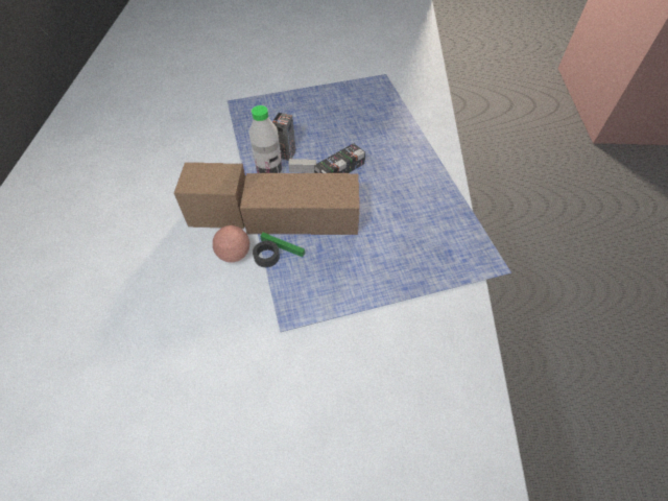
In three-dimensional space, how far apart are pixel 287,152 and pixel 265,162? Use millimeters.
about 84 mm
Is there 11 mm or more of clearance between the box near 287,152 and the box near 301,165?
yep
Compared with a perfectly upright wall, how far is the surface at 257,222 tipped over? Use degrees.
about 0°
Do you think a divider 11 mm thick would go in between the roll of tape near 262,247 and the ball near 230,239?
nope
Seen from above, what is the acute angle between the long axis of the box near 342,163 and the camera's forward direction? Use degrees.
about 51°
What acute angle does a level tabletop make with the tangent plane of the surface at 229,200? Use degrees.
about 90°
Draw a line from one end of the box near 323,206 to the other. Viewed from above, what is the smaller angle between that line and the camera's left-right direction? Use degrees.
about 1°
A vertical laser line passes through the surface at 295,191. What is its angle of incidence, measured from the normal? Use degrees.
about 0°
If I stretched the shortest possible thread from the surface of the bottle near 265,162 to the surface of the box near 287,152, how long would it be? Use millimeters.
about 22 mm
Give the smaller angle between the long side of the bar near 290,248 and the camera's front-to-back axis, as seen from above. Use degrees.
about 64°
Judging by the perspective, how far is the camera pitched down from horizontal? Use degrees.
about 54°
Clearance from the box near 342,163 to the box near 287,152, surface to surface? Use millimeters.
about 73 mm
